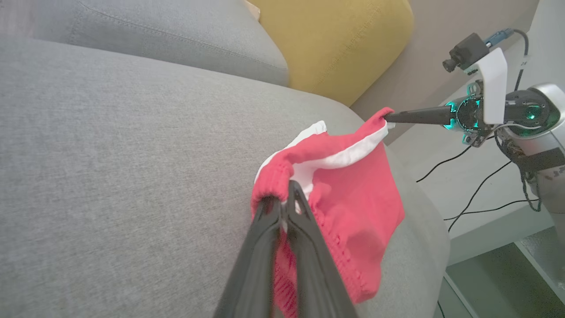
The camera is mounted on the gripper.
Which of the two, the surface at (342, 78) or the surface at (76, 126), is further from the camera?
Farther: the surface at (342, 78)
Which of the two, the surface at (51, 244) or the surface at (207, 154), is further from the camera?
Farther: the surface at (207, 154)
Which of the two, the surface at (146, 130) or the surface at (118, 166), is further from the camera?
Farther: the surface at (146, 130)
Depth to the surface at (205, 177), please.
189 mm from the camera.
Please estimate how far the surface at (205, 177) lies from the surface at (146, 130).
It's about 67 mm.
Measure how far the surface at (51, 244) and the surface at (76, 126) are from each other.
Roughly 90 mm.
